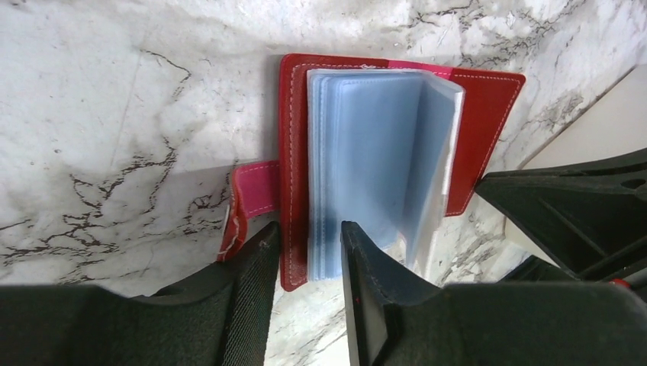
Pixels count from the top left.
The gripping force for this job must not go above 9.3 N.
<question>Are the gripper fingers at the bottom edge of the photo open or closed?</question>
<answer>Partly open</answer>
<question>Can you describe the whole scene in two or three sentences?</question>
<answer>A red, wallet-like item with pale stitching and a light blue inside lies on a white surface with dark marble-style veins. Black gripper fingers reach in from the bottom edge, with a gap between them. Another black mechanical part comes in from the right.</answer>
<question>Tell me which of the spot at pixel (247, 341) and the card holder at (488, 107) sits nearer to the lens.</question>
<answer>The nearer one is the spot at pixel (247, 341).</answer>
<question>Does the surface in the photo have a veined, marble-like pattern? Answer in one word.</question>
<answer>Yes</answer>
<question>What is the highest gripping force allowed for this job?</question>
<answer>The highest gripping force allowed is 9.3 N.</answer>
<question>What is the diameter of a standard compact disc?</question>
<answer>A standard compact disc is 12 centimetres in diameter.</answer>
